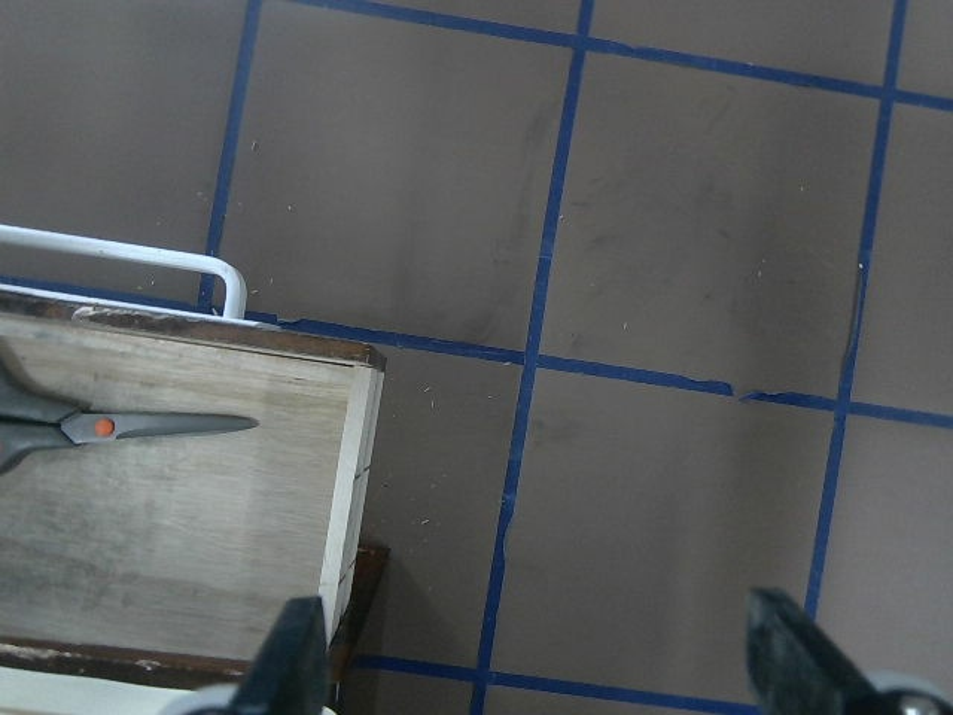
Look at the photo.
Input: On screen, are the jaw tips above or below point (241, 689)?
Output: Above.
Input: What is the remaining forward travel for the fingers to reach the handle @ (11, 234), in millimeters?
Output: 205 millimeters.
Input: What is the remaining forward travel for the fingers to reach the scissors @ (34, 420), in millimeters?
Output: 215 millimeters.
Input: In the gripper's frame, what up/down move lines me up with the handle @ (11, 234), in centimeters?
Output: Up by 10.2 centimeters.
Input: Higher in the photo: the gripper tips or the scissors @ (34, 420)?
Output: The scissors @ (34, 420).
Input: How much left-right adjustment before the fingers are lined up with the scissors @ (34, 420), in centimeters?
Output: Left by 25.7 centimeters.
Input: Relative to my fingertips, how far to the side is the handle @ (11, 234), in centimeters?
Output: Left by 25.6 centimeters.
